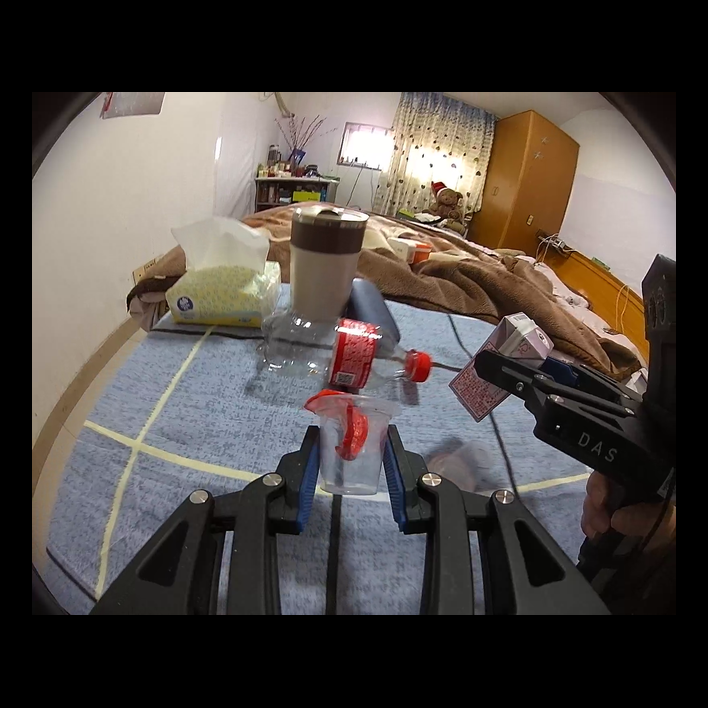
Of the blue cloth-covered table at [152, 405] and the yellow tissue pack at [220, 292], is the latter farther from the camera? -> Yep
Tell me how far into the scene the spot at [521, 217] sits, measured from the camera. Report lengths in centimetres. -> 132.5 cm
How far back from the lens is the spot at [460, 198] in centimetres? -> 183.8 cm
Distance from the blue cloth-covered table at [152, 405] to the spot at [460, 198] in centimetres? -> 271.6 cm
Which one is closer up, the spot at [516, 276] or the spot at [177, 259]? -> The spot at [177, 259]
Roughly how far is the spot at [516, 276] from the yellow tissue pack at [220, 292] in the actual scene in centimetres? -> 75.7 cm
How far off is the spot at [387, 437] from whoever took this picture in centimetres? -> 11.0 cm
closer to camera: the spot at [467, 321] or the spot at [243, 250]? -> The spot at [243, 250]
